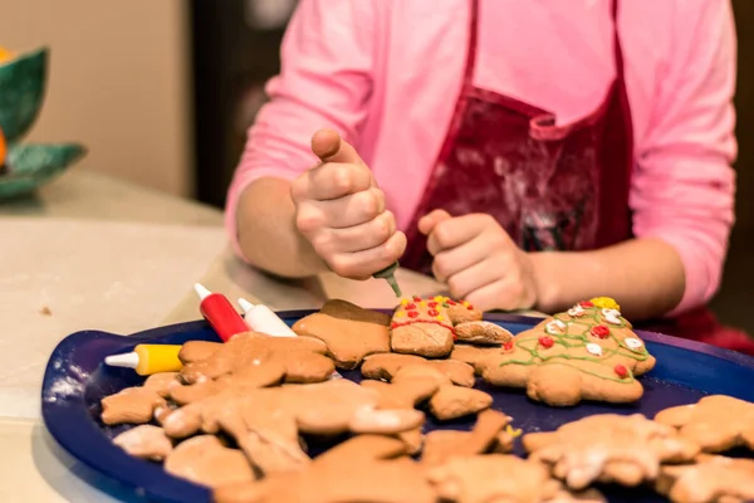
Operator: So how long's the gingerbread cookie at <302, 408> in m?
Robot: About 0.117 m.
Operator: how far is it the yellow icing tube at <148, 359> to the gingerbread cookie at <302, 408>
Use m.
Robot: About 0.116 m.
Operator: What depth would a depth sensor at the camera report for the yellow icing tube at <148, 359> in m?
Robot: About 0.747 m.
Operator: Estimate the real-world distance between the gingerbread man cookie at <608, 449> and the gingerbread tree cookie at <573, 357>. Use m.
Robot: About 0.108 m.
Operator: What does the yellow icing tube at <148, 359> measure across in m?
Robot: About 0.015 m.
